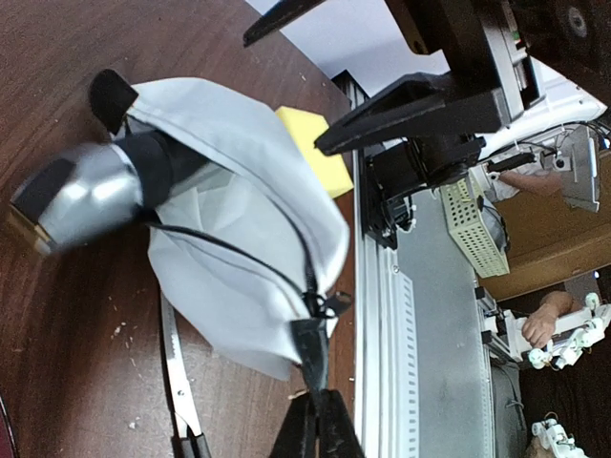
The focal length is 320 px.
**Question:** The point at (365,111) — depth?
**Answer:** 14.0 cm

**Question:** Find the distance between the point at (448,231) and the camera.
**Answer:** 67.0 cm

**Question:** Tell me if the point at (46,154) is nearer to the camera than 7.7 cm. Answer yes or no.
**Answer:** no

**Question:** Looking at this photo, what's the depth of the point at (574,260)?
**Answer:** 217.5 cm

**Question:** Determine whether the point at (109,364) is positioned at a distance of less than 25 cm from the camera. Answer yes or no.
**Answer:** yes

